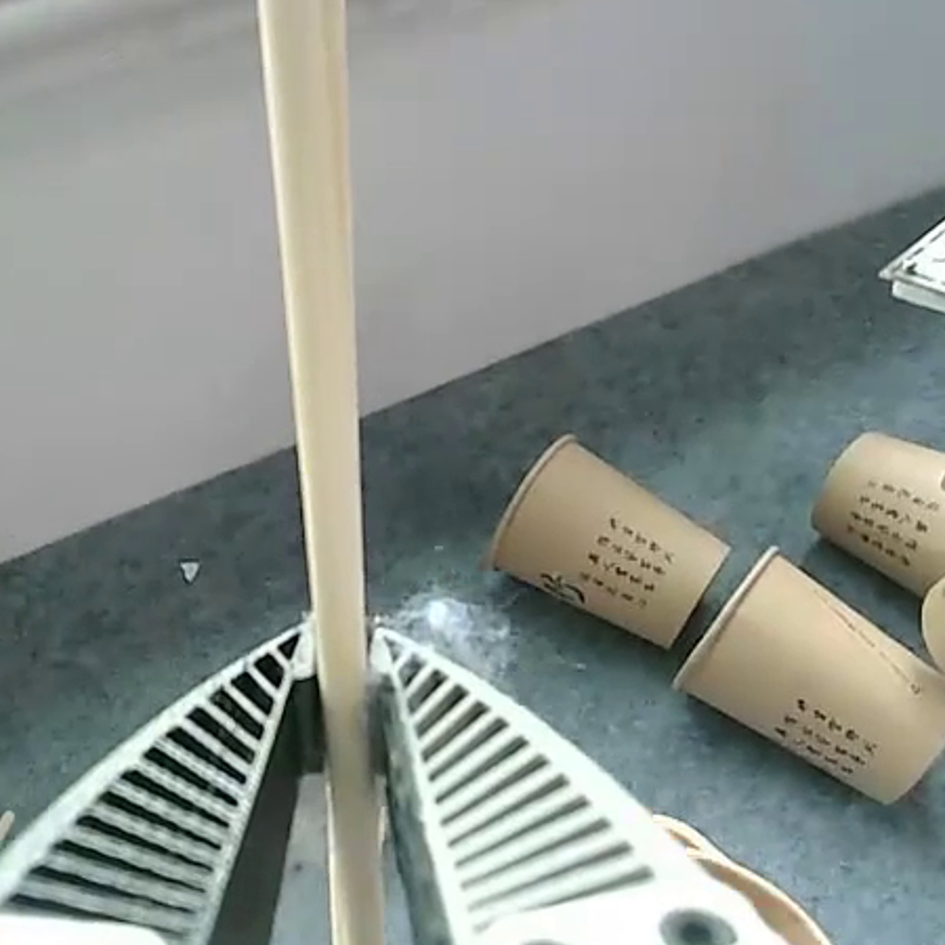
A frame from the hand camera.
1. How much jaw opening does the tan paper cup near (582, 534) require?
It's about 59 millimetres across.
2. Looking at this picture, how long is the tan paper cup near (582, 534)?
Roughly 89 millimetres at its longest.
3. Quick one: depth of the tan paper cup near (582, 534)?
It's about 413 millimetres away.
